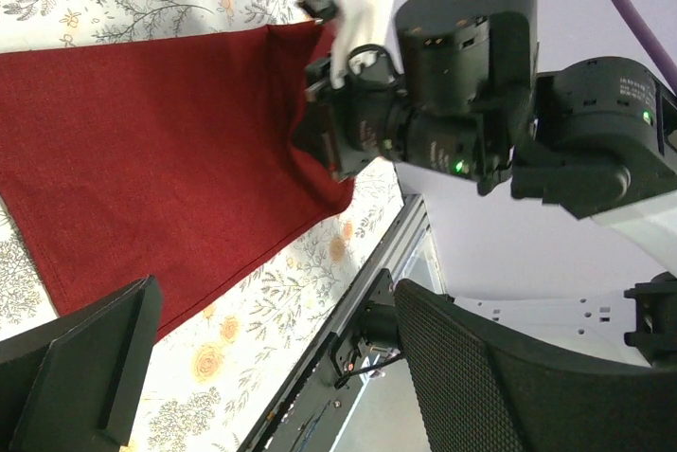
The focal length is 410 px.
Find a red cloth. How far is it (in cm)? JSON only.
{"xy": [156, 184], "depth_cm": 36.0}
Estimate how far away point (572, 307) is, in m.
0.424
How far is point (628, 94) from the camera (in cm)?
21.9
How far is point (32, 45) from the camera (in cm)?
28.8
